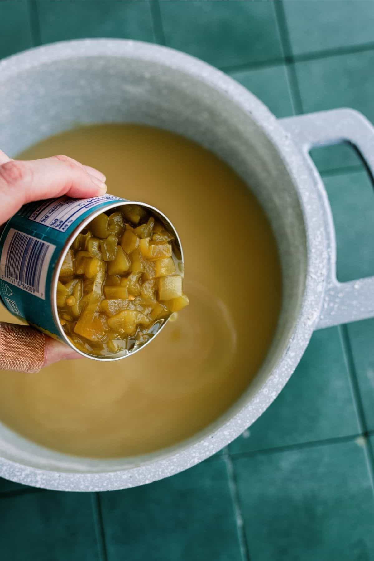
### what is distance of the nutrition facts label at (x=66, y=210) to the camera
About 0.327 metres.

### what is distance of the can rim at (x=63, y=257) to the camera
About 0.310 metres.

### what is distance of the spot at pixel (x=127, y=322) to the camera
About 0.343 metres.

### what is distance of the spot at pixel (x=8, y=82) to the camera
About 0.385 metres.

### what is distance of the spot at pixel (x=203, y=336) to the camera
About 0.435 metres.

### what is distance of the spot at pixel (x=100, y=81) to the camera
About 0.413 metres.

